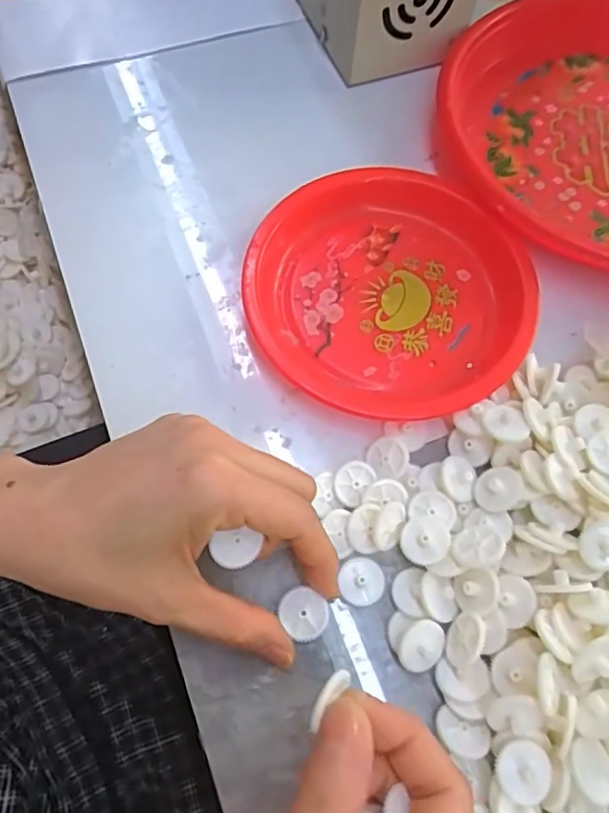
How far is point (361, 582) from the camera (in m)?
0.26
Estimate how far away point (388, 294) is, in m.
0.30
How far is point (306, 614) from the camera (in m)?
0.25
